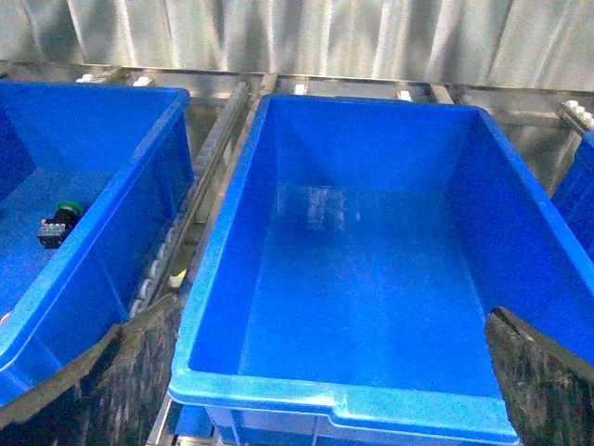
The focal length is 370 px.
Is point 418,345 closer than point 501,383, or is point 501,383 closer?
point 501,383

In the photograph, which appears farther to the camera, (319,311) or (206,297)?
(319,311)

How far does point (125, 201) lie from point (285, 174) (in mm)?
339

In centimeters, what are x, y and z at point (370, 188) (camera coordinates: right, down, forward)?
(14.2, -7.7, 70.9)

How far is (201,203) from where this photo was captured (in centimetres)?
64.6

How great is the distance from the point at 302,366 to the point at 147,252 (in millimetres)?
269

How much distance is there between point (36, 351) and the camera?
0.297 metres

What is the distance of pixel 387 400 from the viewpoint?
0.746 ft

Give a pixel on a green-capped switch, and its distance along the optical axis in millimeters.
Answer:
(58, 222), 561 millimeters

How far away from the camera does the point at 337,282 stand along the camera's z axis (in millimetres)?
541

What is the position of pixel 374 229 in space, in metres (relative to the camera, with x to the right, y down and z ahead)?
(0.132, 0.001, 0.629)

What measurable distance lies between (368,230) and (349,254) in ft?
0.216

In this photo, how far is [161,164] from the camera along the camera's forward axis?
536 mm

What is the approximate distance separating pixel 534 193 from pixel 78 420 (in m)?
0.478

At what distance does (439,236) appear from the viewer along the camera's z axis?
61.4 centimetres

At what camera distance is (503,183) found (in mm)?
489

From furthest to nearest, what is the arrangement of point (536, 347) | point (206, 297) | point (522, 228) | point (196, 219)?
point (196, 219), point (522, 228), point (206, 297), point (536, 347)

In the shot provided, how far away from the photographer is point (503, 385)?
0.093 meters
